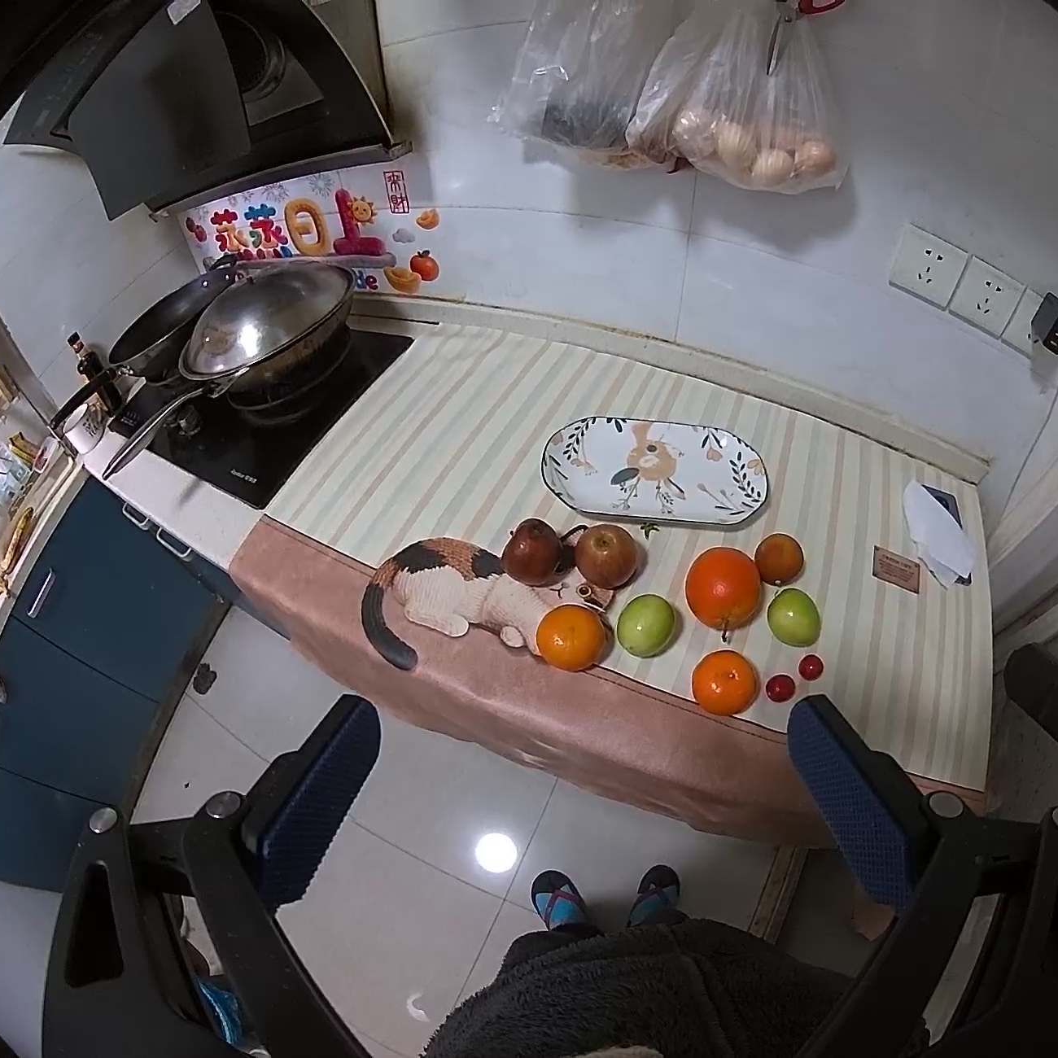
If I'm setting the orange @ column 724, row 681 down, will it need less room than the patterned plate @ column 616, row 468? Answer in JSON.
Answer: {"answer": "yes"}
Drag the orange @ column 724, row 681 horizontally toward the nearest side edge of the frame. Which of its sides is at the front, right or left? Answer in JSON.
Answer: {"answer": "right"}
